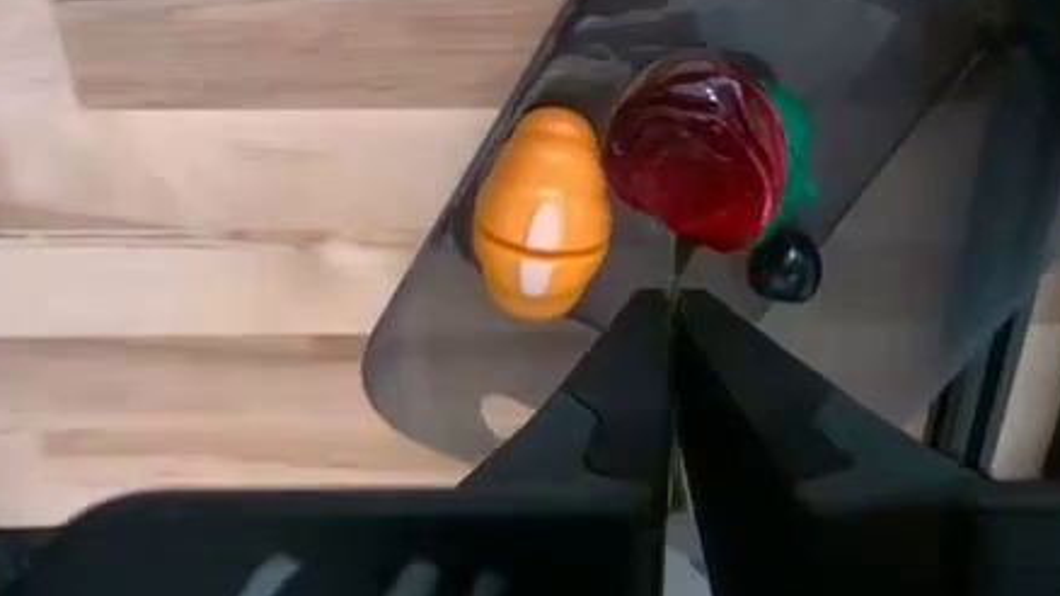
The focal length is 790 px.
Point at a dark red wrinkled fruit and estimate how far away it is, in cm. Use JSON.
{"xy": [695, 151], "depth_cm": 11.1}
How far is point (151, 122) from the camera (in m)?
0.259
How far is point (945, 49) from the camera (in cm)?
25.8
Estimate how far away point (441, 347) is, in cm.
29.8
